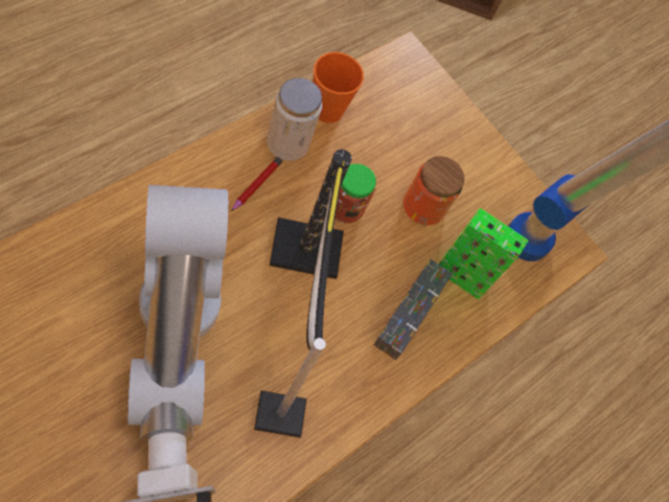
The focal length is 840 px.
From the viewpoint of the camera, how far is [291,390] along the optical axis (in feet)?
3.856

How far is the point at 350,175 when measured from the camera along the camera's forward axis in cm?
139.9

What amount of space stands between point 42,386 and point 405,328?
56.5cm

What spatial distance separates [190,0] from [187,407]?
5.324 ft

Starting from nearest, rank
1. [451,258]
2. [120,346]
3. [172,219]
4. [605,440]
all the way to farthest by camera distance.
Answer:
[172,219] → [120,346] → [451,258] → [605,440]

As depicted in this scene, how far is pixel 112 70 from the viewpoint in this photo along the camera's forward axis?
2342mm

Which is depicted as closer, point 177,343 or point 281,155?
point 177,343

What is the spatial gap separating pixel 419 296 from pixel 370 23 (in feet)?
4.667

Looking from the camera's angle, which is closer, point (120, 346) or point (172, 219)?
point (172, 219)

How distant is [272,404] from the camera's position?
1.303 m

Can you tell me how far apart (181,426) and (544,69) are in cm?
189.4

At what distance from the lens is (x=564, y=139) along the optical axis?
2554mm

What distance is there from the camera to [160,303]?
3.796 feet

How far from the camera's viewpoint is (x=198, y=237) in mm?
1108

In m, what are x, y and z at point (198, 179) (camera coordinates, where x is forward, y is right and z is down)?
(1.460, -0.235, -0.123)

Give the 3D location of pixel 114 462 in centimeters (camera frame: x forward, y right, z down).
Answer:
(123.6, -32.1, 30.9)

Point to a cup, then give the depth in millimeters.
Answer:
[337,80], 1549 millimeters

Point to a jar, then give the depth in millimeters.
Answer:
(434, 190), 1407 millimeters

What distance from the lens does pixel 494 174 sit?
5.209ft
